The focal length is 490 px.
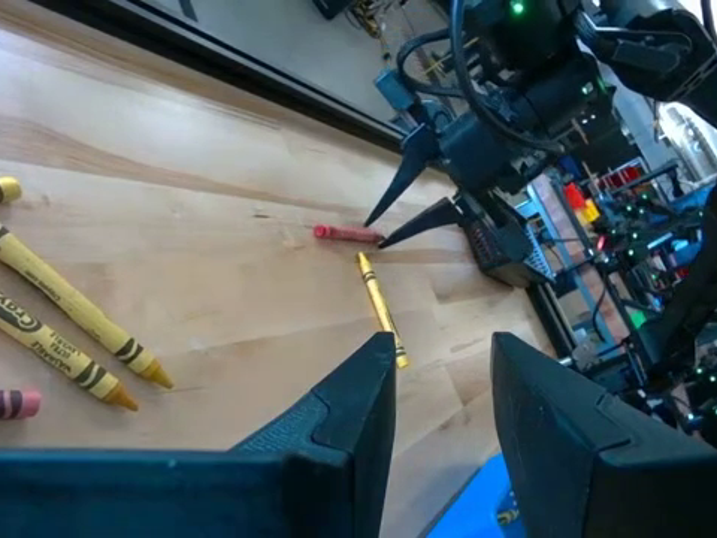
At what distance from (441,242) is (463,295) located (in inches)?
2.56

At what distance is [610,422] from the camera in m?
0.06

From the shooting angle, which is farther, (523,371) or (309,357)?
(309,357)

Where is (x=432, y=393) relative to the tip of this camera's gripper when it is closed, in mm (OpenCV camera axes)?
(37, 77, 262)

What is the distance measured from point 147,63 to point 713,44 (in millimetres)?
371

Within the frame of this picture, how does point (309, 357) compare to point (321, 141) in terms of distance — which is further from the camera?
point (321, 141)

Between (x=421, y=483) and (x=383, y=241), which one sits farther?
(x=383, y=241)

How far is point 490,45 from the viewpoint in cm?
32.9

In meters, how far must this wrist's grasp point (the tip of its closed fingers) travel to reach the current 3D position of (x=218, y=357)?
0.15

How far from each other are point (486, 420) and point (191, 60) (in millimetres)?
361

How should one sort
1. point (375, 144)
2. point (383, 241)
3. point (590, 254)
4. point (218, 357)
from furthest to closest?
1. point (590, 254)
2. point (375, 144)
3. point (383, 241)
4. point (218, 357)

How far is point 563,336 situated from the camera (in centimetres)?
73.0

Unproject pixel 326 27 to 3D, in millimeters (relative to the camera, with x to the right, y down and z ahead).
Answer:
(-218, -1706, 3459)

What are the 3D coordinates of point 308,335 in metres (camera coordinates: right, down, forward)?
(-0.029, 0.040, 0.292)

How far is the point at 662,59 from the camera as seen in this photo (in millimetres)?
308

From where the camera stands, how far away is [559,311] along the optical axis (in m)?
0.79

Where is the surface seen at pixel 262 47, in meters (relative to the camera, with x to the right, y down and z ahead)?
(-0.486, -1.135, 2.534)

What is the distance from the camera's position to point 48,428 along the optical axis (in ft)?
0.56

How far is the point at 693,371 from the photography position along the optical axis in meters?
0.62

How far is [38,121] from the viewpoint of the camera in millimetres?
221

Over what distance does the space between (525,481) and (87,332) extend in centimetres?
17.3

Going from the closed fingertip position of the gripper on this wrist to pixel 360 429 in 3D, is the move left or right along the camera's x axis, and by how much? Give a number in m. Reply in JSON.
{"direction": "left", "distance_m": 0.020}

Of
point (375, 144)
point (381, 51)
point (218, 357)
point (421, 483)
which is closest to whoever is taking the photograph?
point (218, 357)

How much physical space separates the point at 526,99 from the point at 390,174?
0.20m

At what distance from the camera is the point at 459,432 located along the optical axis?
375 mm

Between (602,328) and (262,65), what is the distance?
1.69 metres

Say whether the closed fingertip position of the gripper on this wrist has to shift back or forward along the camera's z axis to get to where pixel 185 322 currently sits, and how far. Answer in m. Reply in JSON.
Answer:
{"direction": "forward", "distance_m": 0.123}
